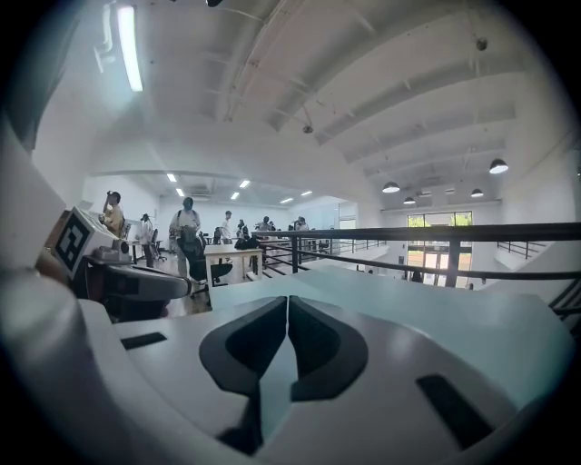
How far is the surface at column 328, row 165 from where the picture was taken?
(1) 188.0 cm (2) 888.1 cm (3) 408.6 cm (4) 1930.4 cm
3

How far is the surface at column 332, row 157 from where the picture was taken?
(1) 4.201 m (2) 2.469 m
1

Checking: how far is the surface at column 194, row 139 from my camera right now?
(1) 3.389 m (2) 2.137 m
2

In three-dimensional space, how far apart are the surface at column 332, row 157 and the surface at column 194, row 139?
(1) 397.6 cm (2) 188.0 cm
1

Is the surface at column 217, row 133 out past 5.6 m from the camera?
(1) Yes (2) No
2

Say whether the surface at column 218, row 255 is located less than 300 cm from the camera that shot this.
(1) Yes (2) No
1

